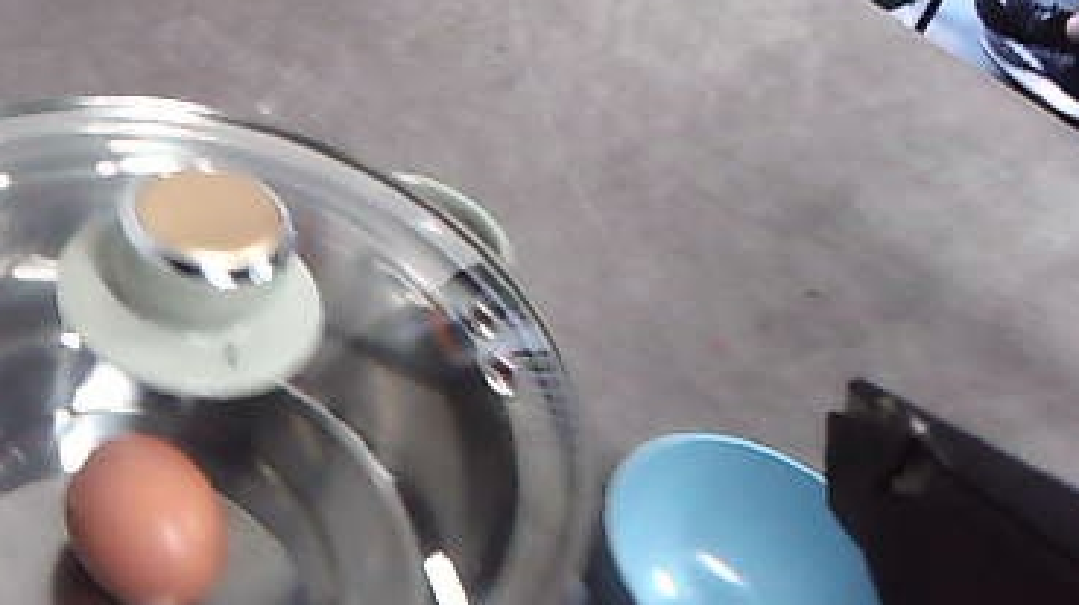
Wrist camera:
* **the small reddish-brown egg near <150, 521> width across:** 5 cm.
